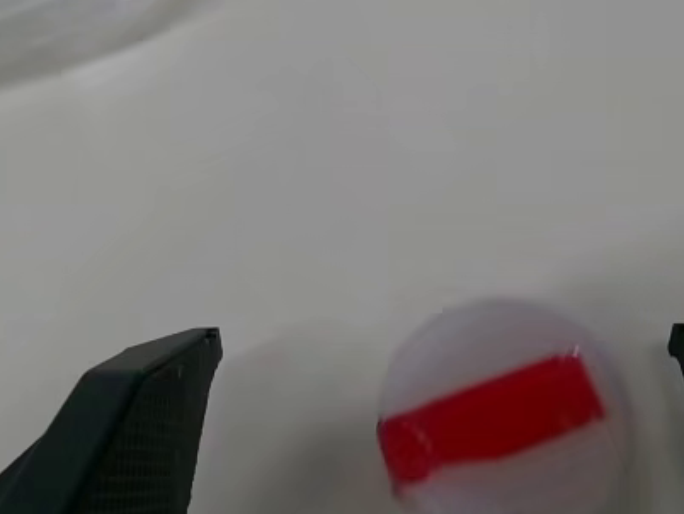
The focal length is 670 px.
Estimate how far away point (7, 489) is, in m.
0.060
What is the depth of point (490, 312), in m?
0.102
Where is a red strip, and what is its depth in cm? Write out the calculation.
Position in the image: (518, 409)
Opposite edges: (385, 457), (590, 384)
Apparent span = √((590 - 385)² + (457 - 384)²) = 218 px
Actual span ≈ 3.0 cm
Distance = focal length × actual span / apparent span = 670 × 3.0 / 218 = 9.2 cm
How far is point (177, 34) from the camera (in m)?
0.168
